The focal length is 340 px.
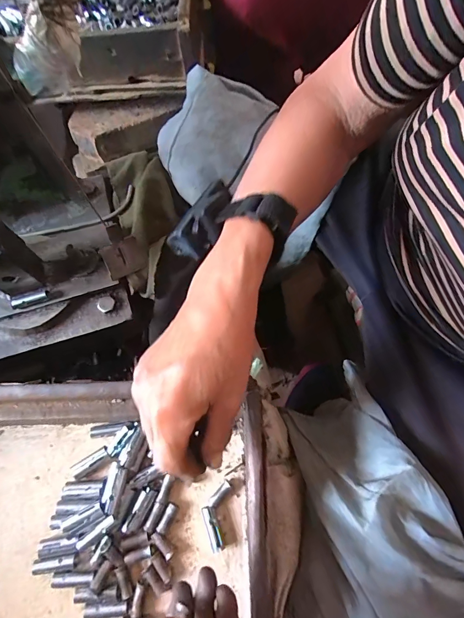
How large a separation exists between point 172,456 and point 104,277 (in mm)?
238

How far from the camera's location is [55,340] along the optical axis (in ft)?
1.252

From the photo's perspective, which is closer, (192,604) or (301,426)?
(192,604)

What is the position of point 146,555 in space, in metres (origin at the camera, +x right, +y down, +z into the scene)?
(-0.077, 0.221, 0.309)

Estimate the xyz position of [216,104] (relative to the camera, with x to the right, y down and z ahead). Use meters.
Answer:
(-0.020, -0.257, 0.432)

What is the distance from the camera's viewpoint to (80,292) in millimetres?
380

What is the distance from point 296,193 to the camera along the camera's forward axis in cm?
30.3

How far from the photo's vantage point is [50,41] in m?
0.323

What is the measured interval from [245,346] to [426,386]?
234mm

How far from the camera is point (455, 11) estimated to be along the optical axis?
0.720 feet

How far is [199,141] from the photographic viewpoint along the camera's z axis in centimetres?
42.3

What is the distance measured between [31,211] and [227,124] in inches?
10.47

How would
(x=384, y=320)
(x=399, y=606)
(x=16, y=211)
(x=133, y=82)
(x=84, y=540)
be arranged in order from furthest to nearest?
1. (x=133, y=82)
2. (x=16, y=211)
3. (x=384, y=320)
4. (x=84, y=540)
5. (x=399, y=606)

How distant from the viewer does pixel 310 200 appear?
311mm

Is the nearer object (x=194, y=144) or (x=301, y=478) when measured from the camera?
(x=301, y=478)

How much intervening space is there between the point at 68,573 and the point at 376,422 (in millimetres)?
313

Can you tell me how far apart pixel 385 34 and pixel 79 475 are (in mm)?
445

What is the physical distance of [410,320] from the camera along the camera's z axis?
36.6cm

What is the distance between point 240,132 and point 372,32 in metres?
0.198

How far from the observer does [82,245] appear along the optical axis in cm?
39.5

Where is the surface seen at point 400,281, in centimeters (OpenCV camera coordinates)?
(18.2, -2.9, 37.1)

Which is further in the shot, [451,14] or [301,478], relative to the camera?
[301,478]

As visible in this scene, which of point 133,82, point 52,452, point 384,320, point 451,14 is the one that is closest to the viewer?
point 451,14
